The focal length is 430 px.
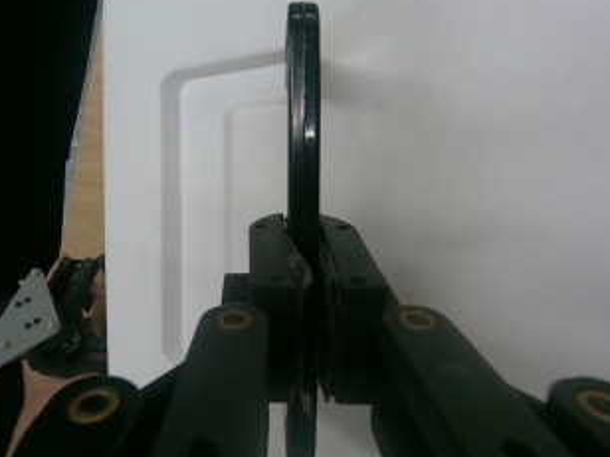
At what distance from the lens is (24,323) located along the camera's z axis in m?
0.32

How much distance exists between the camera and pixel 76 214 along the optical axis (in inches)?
18.60

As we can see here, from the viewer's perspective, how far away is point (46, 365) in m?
0.34

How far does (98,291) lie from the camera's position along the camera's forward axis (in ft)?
1.29

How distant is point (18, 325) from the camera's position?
0.31 meters

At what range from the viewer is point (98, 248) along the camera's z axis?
1.491 ft

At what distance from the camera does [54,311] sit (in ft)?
1.08
